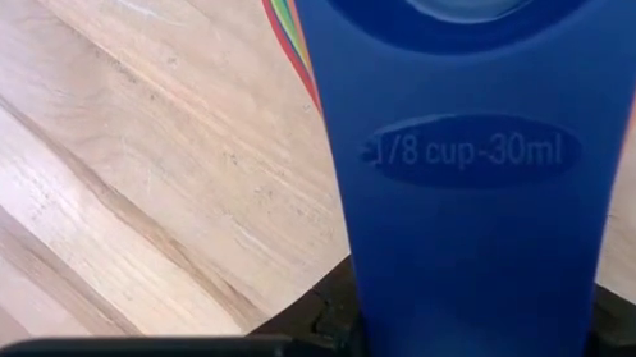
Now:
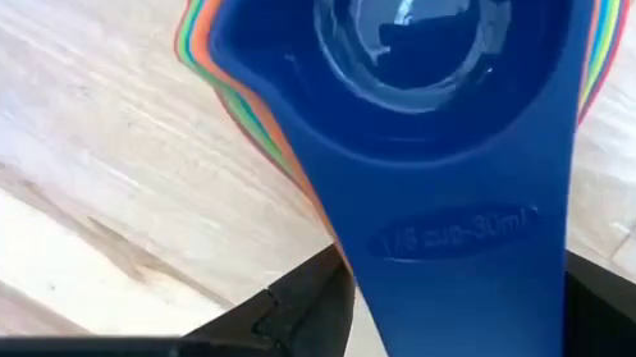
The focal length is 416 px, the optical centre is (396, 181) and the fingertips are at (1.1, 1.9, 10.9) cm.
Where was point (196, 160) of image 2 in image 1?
[331, 233]
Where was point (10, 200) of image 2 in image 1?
[157, 254]
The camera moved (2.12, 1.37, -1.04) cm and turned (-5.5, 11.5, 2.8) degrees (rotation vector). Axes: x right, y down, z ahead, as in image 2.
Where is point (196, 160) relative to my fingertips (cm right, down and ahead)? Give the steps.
In image 1: (331, 233)
Lens distortion: small
With the camera's turn undone = (331, 233) rotated by (5.5, -11.5, -2.8) degrees = (244, 200)
Parallax in x = 244 - 196 = 48 px
Pixels from centre = 244 - 396 = -152 px
Depth = (focal length * move right - pixels from centre * move ahead) / parallax = (416 * 2.12 - (-152) * (-1.04)) / 48 = (881.92 - 158.08) / 48 = 723.84 / 48 = 15.1 cm
Right of the camera = (x - centre x) * depth / focal length = (196 - 396) * 15.1 / 416 = -7.3 cm
Down from the camera = (y - centre y) * depth / focal length = (160 - 181) * 15.1 / 416 = -0.8 cm
From the fingertips = (right, down, depth) - fingertips = (-7.3, -0.8, 15.1) - (1.1, 1.9, 10.9) = (-8.4, -2.7, 4.2) cm
Between the fingers? no
